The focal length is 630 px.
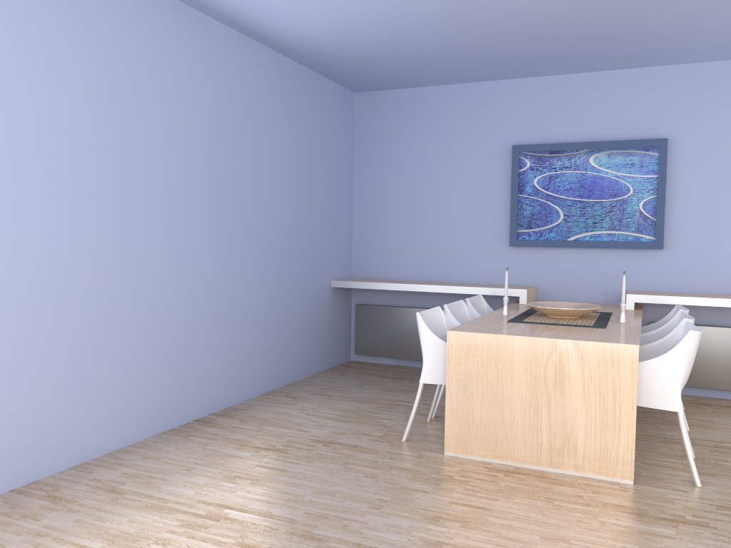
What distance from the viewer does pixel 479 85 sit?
5811 mm

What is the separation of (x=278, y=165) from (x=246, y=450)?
237 centimetres

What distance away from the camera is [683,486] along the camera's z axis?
321cm

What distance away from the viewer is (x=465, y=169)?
5895 mm

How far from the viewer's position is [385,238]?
6.25 metres

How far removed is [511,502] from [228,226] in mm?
2661

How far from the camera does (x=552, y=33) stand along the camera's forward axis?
14.5 feet

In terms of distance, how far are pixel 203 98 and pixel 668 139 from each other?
3700 mm

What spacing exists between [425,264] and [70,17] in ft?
12.3

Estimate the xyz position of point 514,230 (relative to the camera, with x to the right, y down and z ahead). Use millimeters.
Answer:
(1332, -386, 5665)

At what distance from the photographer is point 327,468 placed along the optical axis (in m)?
3.38

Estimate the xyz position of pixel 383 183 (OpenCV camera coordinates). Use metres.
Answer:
(0.18, -0.90, 6.24)

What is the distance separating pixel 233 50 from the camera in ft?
14.7

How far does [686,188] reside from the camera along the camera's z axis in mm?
5154

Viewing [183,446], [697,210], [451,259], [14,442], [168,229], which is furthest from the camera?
[451,259]

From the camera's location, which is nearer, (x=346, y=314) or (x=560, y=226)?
(x=560, y=226)

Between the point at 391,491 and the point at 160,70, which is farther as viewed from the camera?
the point at 160,70

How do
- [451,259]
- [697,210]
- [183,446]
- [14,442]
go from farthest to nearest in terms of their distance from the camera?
[451,259] → [697,210] → [183,446] → [14,442]

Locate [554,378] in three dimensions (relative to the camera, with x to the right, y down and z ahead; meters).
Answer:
(1.00, 0.56, 3.37)

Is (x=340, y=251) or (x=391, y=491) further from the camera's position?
(x=340, y=251)

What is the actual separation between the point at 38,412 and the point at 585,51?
442cm

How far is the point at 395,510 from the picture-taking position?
2.87 m

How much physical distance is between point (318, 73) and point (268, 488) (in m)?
3.78
